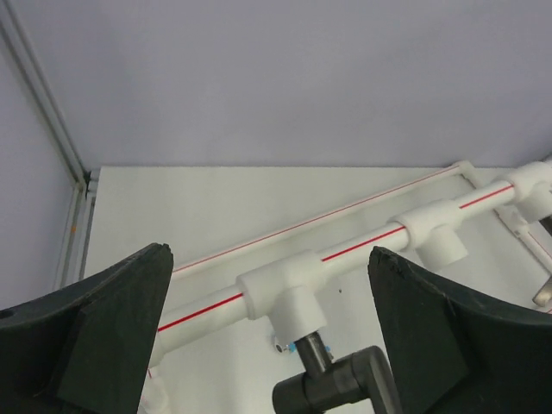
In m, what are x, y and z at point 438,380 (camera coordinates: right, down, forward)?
(0.042, 0.044, 0.086)

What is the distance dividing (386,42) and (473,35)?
0.158 metres

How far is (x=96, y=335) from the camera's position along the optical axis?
0.283 feet

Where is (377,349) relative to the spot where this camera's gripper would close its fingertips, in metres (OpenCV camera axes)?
(0.067, 0.071, 0.064)

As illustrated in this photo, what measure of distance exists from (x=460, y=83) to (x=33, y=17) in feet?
2.400

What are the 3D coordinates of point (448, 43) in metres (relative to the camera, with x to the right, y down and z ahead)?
(0.303, -0.291, 0.590)

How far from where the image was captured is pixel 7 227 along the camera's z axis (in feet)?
1.540

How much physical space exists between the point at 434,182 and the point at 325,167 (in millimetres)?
299

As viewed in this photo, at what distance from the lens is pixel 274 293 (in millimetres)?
235

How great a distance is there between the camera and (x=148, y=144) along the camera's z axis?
2.274 ft

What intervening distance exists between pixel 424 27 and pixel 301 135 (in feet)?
0.987

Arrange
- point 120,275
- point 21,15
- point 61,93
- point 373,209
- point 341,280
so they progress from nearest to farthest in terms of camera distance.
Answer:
point 120,275, point 21,15, point 61,93, point 341,280, point 373,209

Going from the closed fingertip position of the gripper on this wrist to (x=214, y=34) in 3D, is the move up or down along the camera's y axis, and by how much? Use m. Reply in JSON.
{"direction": "up", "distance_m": 0.285}

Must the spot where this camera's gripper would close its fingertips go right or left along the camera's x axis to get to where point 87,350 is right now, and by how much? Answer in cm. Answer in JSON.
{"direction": "left", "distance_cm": 4.3}

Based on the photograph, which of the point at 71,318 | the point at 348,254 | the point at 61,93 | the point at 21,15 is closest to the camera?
the point at 71,318

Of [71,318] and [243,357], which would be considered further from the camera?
[243,357]

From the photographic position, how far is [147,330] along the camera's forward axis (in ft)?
0.398

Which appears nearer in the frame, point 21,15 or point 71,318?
point 71,318

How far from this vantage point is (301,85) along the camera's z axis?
0.623 metres

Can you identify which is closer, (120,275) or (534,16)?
(120,275)

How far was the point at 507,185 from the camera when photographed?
345 millimetres

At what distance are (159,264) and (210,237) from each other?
1.840ft

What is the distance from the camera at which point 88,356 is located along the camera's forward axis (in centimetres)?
8.3

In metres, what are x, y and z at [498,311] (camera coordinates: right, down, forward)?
(0.048, 0.023, 0.073)

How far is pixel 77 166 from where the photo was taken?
685 millimetres

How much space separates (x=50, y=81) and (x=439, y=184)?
2.883ft

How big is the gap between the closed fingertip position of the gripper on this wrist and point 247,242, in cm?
54.5
